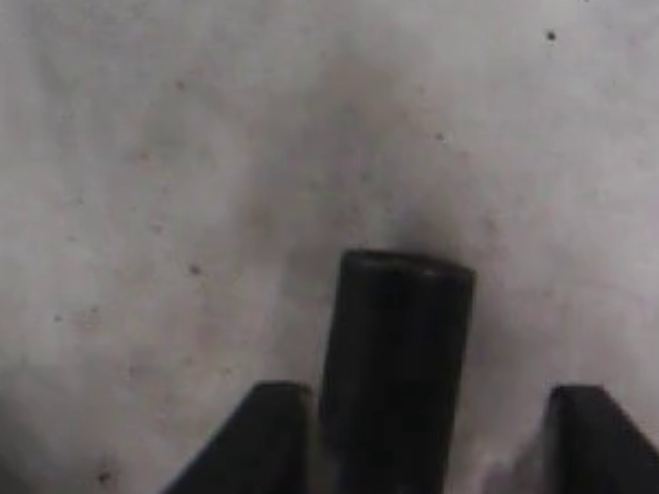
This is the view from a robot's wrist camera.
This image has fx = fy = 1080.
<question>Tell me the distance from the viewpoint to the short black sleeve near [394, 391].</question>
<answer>0.133 m</answer>
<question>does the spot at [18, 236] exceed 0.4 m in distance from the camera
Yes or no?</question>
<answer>no</answer>
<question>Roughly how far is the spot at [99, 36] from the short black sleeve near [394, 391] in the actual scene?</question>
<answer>0.065 m</answer>
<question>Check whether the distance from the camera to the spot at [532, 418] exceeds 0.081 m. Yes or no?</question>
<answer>yes</answer>
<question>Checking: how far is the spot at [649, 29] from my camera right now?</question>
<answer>0.142 m</answer>
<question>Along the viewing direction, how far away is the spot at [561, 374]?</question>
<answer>0.146 m</answer>
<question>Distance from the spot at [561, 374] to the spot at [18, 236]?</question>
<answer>0.078 m</answer>
